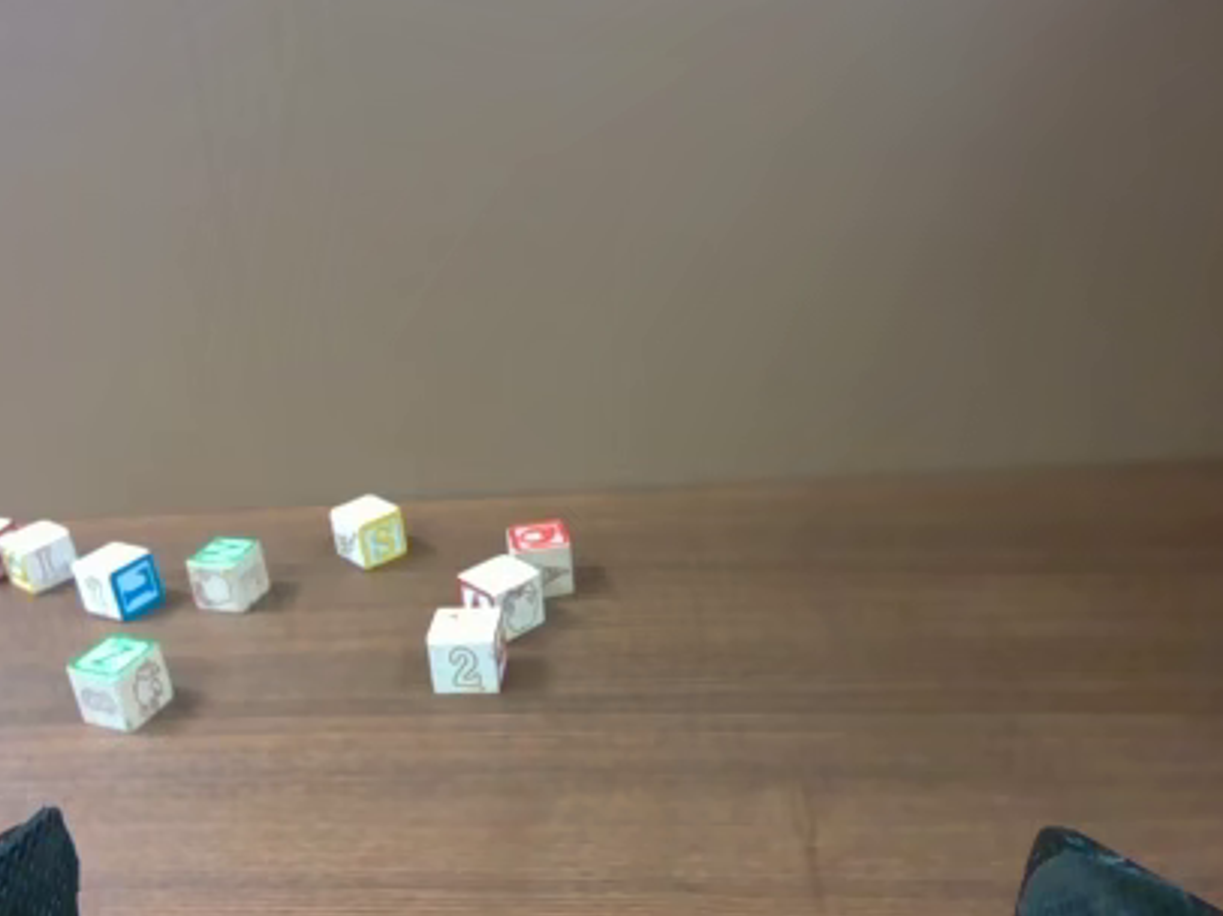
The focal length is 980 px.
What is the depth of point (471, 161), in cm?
55.4
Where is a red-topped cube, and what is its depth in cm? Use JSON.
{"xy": [540, 549], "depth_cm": 49.8}
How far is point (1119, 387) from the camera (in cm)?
59.1
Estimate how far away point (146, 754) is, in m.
0.420
